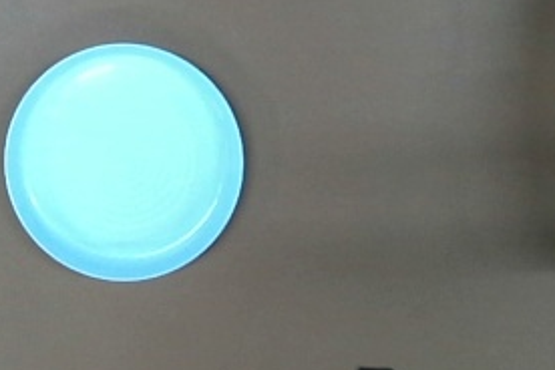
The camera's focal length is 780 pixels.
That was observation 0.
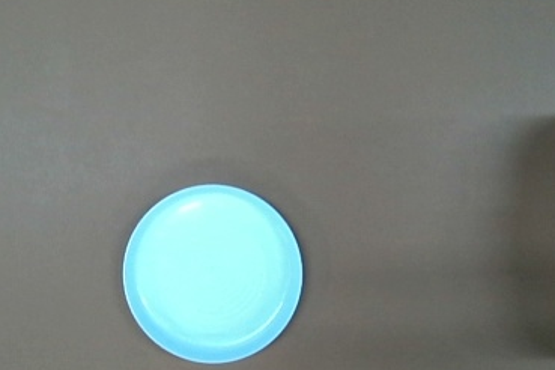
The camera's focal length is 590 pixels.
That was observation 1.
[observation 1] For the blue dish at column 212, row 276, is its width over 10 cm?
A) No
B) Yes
B
